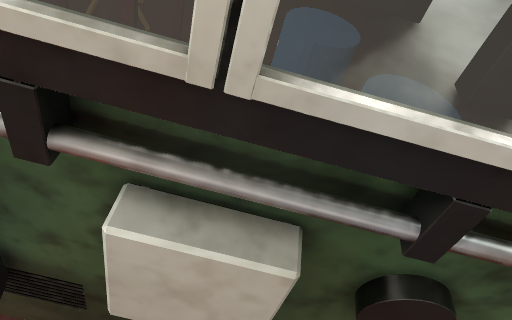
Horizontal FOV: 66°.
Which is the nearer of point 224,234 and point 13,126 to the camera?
point 13,126

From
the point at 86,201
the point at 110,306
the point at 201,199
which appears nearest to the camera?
the point at 201,199

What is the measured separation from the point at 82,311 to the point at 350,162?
2.918ft

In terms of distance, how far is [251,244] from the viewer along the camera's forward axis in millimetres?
595

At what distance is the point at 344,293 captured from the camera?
78.4cm

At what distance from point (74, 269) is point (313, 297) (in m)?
0.524

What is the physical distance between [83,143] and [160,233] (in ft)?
0.555

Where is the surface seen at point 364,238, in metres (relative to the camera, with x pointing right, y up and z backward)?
(0.181, -0.131, -0.653)

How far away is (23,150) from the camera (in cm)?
50.5

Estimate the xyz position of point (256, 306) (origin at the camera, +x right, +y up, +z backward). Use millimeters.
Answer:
(1, -246, -655)

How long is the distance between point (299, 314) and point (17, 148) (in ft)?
2.147

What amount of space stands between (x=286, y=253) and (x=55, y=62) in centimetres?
40.2

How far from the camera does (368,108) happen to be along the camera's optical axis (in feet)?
1.190

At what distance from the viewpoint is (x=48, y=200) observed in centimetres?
69.5

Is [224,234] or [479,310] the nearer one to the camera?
[224,234]

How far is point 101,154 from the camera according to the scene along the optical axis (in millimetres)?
496

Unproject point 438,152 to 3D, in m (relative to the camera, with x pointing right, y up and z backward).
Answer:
(0.196, 0.008, -0.420)

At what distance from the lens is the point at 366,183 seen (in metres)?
0.564

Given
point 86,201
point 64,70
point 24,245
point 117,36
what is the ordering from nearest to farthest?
point 117,36
point 64,70
point 86,201
point 24,245

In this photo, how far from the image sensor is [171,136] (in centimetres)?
55.0

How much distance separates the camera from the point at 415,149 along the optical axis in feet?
1.383

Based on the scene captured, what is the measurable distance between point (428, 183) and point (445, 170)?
0.084 ft
